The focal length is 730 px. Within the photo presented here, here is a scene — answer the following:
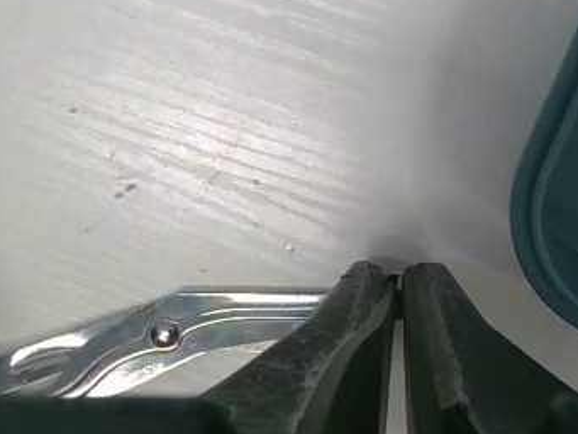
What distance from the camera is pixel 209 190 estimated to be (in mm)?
154

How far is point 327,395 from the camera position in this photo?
0.271 feet

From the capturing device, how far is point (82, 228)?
0.536ft

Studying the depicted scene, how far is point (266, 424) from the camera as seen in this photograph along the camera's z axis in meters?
0.071

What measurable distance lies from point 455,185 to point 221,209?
0.048 metres

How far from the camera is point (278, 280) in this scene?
0.157m

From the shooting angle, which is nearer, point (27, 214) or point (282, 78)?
point (282, 78)

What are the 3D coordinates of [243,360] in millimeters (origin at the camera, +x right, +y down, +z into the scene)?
(-9, 31, 162)

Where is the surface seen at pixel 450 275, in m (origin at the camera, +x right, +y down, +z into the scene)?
(0.030, 0.011, 0.134)

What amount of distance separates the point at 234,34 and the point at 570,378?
0.098 metres

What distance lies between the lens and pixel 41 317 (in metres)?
0.172

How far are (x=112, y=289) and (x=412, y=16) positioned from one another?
86 millimetres

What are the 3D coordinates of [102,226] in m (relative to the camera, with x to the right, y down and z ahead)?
(-0.038, 0.002, 0.162)

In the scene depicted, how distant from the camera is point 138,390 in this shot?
6.70 inches

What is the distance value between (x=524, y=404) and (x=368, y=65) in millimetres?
81

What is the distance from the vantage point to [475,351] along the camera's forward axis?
0.093 m

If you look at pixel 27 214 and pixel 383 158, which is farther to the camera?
pixel 27 214

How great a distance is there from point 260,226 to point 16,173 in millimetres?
53

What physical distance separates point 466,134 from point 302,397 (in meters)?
0.075

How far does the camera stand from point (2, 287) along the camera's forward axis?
0.563 feet
